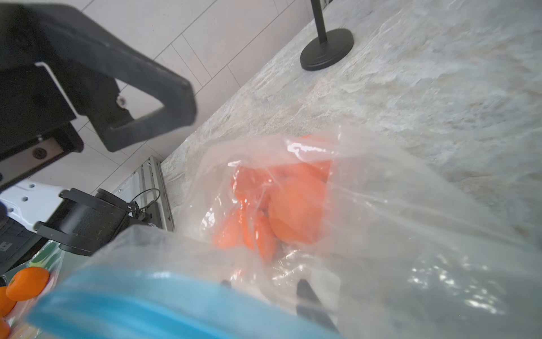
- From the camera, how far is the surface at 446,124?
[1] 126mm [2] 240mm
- 2
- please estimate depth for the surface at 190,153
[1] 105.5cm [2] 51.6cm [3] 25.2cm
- 2
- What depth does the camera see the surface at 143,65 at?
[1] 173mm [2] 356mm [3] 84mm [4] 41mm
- 3
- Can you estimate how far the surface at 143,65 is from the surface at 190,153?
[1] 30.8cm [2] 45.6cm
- 2
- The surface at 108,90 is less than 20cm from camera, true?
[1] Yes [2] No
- 1
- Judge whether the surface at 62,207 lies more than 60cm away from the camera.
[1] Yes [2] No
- 2
